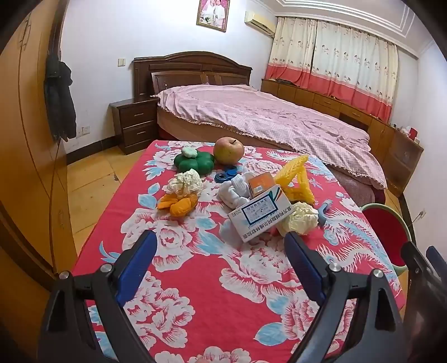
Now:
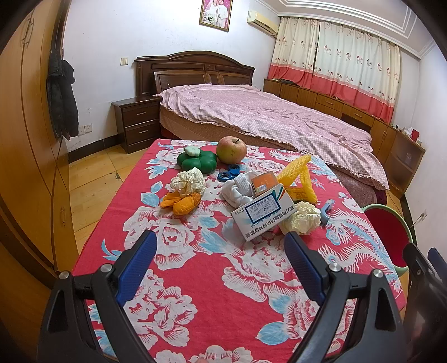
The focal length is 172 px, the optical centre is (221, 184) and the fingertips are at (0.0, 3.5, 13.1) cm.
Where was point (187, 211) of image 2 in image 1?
[184, 212]
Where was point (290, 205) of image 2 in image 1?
[287, 206]
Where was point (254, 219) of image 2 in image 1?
[251, 220]
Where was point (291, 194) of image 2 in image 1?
[288, 195]
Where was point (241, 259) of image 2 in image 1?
[239, 260]
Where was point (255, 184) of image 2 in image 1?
[252, 185]
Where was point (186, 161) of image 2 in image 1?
[183, 162]
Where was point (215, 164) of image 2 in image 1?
[212, 165]
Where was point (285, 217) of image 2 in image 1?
[282, 218]
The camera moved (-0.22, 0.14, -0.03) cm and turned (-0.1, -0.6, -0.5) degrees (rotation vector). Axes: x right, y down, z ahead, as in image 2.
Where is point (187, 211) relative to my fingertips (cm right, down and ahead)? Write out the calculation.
Match in image 1: (184, 212)
Lens distortion: small
Corrected for the turn = (184, 212) rotated by (0.1, 0.6, 0.5) degrees = (186, 211)
Shift in x = 186 - 187 = -1 px, too small to triangulate
Depth by eye ~ 26.4 cm
Right of the camera = (x - centre x) * depth / focal length = (187 - 221) * 26.4 / 172 = -5.2 cm
Down from the camera = (y - centre y) * depth / focal length = (211 - 184) * 26.4 / 172 = 4.1 cm
Offset = (right, down, depth) - fingertips = (-5.2, 4.1, 26.4) - (0.0, 3.5, 13.1) = (-5.2, 0.6, 13.3) cm
Between the fingers? no
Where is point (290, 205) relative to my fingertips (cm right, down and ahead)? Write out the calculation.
Match in image 1: (287, 206)
Lens distortion: small
Corrected for the turn = (287, 206) rotated by (0.1, 0.6, 0.5) degrees = (289, 206)
Shift in x = 289 - 290 = -1 px, too small to triangulate
Depth by eye ~ 23.7 cm
Right of the camera ~ 10.1 cm
Down from the camera ~ 3.0 cm
Offset = (right, down, depth) - fingertips = (10.1, 3.0, 23.7) - (0.0, 3.5, 13.1) = (10.1, -0.5, 10.6) cm
Between the fingers? no
